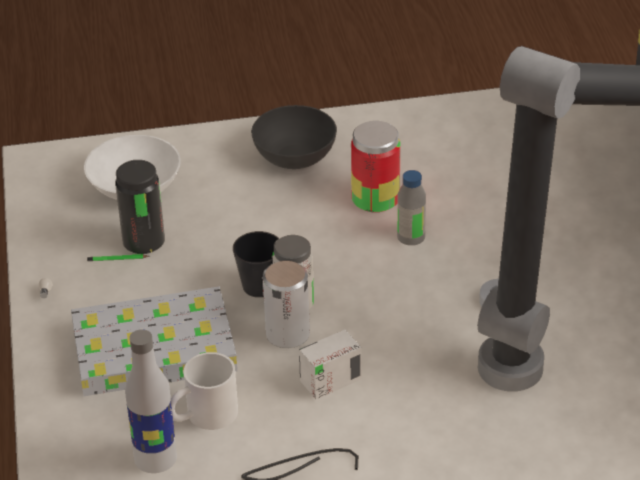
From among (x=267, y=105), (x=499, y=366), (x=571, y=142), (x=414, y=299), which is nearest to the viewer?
(x=499, y=366)

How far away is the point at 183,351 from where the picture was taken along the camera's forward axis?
2511 mm

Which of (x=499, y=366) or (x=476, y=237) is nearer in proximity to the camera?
(x=499, y=366)

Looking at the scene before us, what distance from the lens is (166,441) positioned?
7.709 ft

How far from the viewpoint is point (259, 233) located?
8.689 ft

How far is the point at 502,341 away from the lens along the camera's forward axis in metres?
2.44

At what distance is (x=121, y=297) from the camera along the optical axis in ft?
8.72

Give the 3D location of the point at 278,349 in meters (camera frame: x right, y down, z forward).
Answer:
(-0.062, 0.163, 2.562)

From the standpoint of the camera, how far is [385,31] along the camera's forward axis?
4.46 m

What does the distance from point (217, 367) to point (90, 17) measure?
2.28 metres

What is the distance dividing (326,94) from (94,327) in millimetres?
1805

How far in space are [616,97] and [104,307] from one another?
832 mm

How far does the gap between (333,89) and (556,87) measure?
6.974 ft

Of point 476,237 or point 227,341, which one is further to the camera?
point 476,237

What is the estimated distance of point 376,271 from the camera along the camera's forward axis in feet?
8.83

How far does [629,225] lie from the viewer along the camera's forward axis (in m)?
2.76

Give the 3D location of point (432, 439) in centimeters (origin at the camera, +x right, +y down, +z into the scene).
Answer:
(15.8, 28.0, 241.6)
